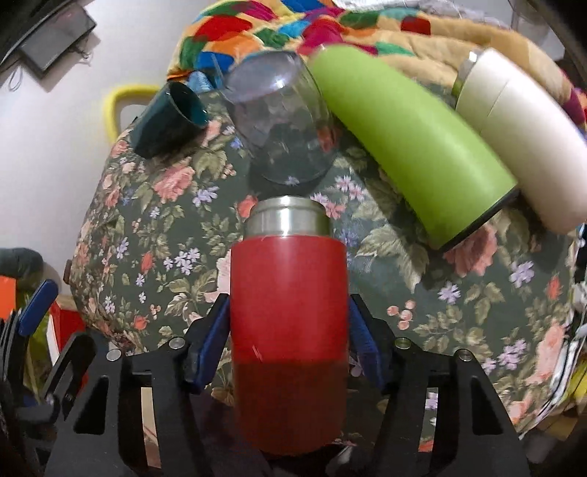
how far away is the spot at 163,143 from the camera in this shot around 8.5 inches
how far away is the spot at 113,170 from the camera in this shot around 14.1 inches
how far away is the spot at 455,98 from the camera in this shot around 4.4 inches
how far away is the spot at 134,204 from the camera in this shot around 9.4 inches
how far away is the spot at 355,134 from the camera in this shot around 5.7 inches
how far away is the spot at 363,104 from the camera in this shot around 4.7 inches
